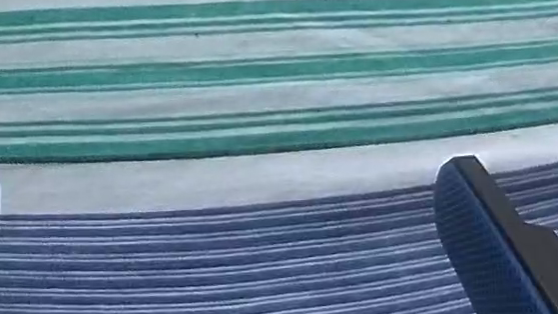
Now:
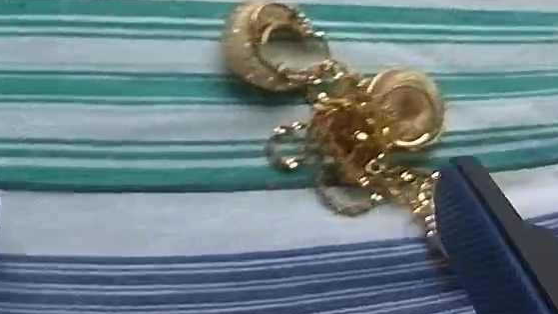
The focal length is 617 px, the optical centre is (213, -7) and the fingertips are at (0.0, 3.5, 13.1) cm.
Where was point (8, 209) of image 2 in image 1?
[17, 183]
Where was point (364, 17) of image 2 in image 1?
[323, 8]
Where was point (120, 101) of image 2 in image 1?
[110, 88]
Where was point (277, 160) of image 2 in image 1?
[241, 130]
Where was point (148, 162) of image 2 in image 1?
[132, 136]
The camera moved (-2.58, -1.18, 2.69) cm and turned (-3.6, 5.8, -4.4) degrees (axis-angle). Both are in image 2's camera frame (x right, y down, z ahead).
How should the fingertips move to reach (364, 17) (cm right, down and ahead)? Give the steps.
Match in image 1: (323, 8)
Lens distortion: small
With the camera's turn undone = (323, 8) rotated by (3.6, -5.8, 4.4) degrees = (260, -25)
Shift in x = 260 - 364 = -104 px
Pixels from centre = 260 - 213 = 47 px
Depth = (focal length · move right - pixels from centre · move ahead) / shift = (617 · (-2.58) - 47 · 2.69) / (-104) = (-1591.86 - 126.43) / (-104) = -1718.29 / (-104) = 16.5 cm
Right of the camera = (x - centre x) · depth / focal length = (364 - 213) · 16.5 / 617 = 4.0 cm
Down from the camera = (y - centre y) · depth / focal length = (17 - (-7)) · 16.5 / 617 = 0.6 cm
Offset = (right, down, depth) - fingertips = (4.0, 0.6, 16.5) - (0.0, 3.5, 13.1) = (4.0, -2.9, 3.4) cm
Between the fingers? no
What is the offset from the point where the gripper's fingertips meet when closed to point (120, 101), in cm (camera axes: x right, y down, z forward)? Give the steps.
Match in image 1: (110, 88)
Lens distortion: small
With the camera's turn undone = (110, 88) rotated by (3.6, -5.8, 4.4) degrees = (40, 40)
Shift in x = 40 - 120 = -80 px
Pixels from centre = 40 - 213 = -173 px
Depth = (focal length · move right - pixels from centre · move ahead) / shift = (617 · (-2.58) - (-173) · 2.69) / (-80) = (-1591.86 - (-465.37)) / (-80) = -1126.49 / (-80) = 14.1 cm
Right of the camera = (x - centre x) · depth / focal length = (120 - 213) · 14.1 / 617 = -2.1 cm
Down from the camera = (y - centre y) · depth / focal length = (101 - (-7)) · 14.1 / 617 = 2.5 cm
Offset = (right, down, depth) - fingertips = (-2.1, 2.5, 14.1) - (0.0, 3.5, 13.1) = (-2.1, -1.0, 1.0) cm
Between the fingers? maybe
